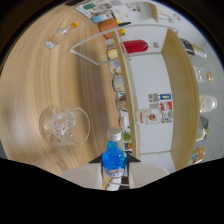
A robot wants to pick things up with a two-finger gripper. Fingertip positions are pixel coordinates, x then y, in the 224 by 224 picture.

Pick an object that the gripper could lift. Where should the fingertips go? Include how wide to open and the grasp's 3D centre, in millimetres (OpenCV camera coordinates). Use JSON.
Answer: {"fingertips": [[63, 102], [64, 149]], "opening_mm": 90, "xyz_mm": [-91, 25, 141]}

